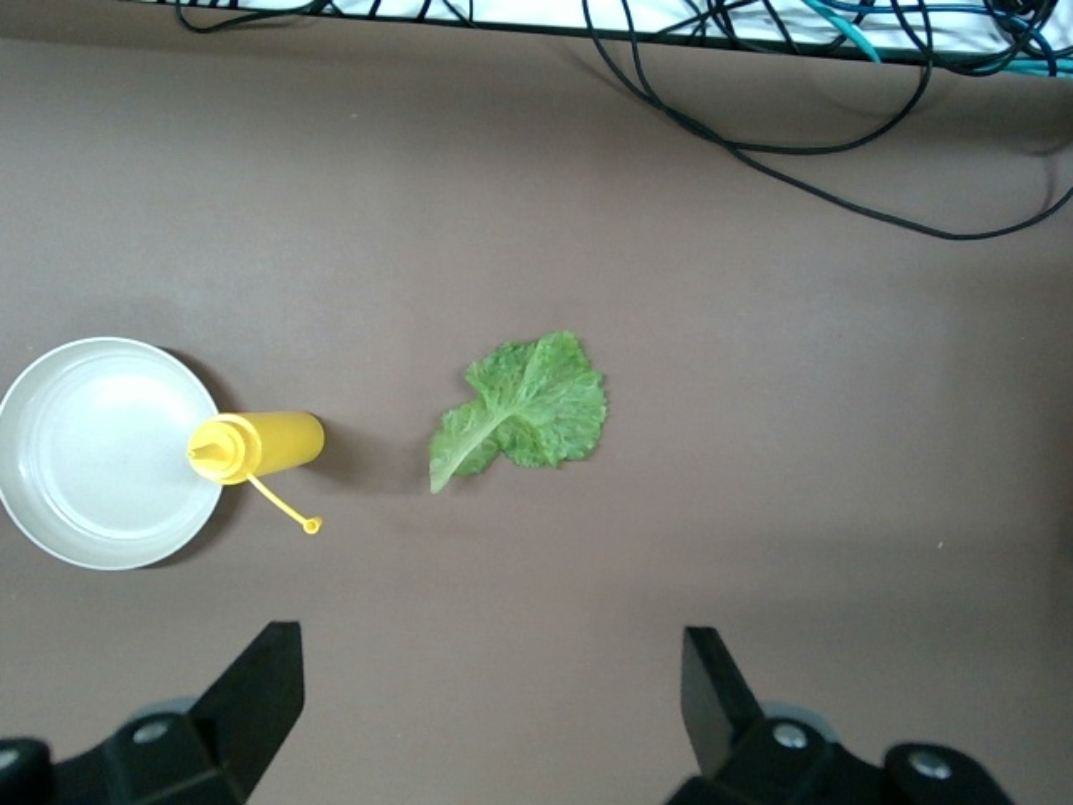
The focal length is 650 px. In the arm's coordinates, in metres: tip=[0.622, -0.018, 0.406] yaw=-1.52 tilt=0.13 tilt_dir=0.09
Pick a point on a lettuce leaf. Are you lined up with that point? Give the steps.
Lettuce leaf: pixel (539, 411)
Where the gripper would land: (527, 477)
Error right in the image ≈ 0.011 m
Error up in the image ≈ 0.059 m
Image right, in the arm's axes = (cos(yaw), sin(yaw)) = (cos(-1.52), sin(-1.52)) = (0.051, -0.999)
Image up, in the arm's axes = (-sin(yaw), cos(yaw)) = (0.999, 0.051)
Move = error right × image right + error up × image up = 0.011 × (0.051, -0.999) + 0.059 × (0.999, 0.051) = (0.060, -0.008) m
Goal = tip + move = (0.622, -0.018) + (0.060, -0.008) = (0.682, -0.026) m
Distance to move = √(0.060² + (-0.008)²) = 0.061 m
Lined up (within 0.02 m)? 0.061 ≥ 0.02, so no
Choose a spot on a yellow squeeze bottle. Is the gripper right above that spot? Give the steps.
Yellow squeeze bottle: pixel (237, 448)
Where the gripper would land: (527, 477)
Error right in the image ≈ -0.185 m
Error up in the image ≈ 0.037 m
Image right, in the arm's axes = (cos(yaw), sin(yaw)) = (cos(-1.52), sin(-1.52)) = (0.051, -0.999)
Image up, in the arm's axes = (-sin(yaw), cos(yaw)) = (0.999, 0.051)
Move = error right × image right + error up × image up = -0.185 × (0.051, -0.999) + 0.037 × (0.999, 0.051) = (0.028, 0.187) m
Goal = tip + move = (0.622, -0.018) + (0.028, 0.187) = (0.650, 0.169) m
Distance to move = √(0.028² + 0.187²) = 0.189 m
Lined up (within 0.02 m)? 0.189 ≥ 0.02, so no
